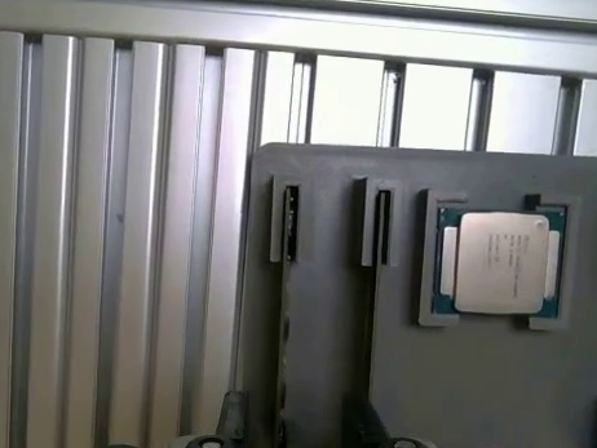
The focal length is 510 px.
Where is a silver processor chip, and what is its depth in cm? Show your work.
Pixel: (502, 245)
Edges: (499, 313), (505, 213)
Size in pixels = sqrt((505 - 499)^2 + (313 - 213)^2) = 100 px
Physical size ≈ 4.1 cm
Depth = focal length * physical size / size in pixels = 510 * 4.1 / 100 = 20.9 cm
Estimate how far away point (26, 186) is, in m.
0.232
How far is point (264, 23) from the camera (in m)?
0.224
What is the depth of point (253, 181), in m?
0.225
